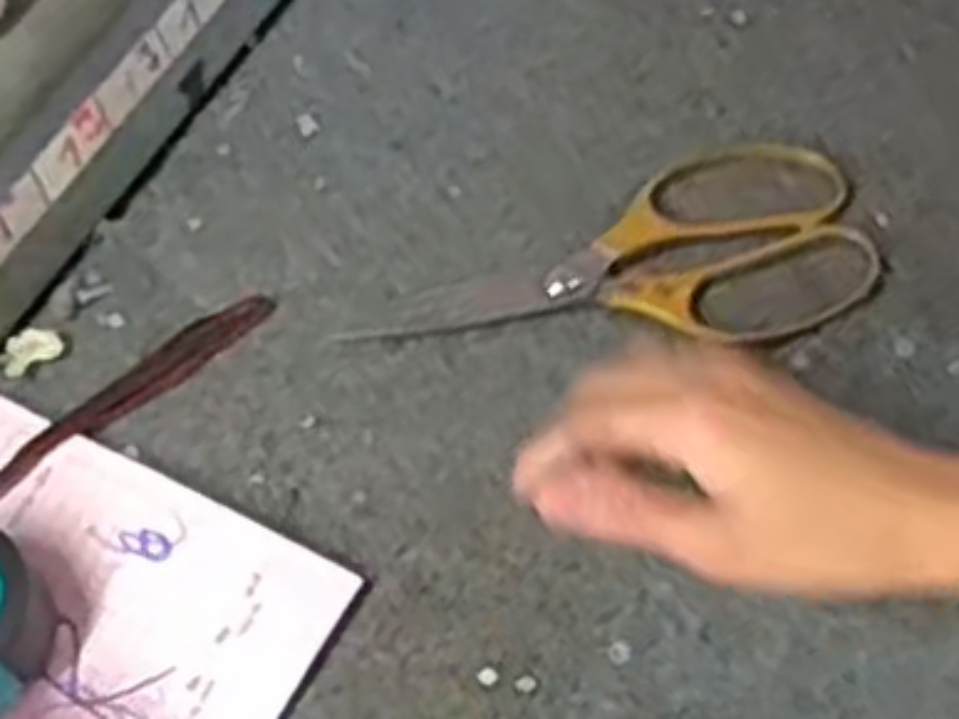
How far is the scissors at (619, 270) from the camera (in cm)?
58.6
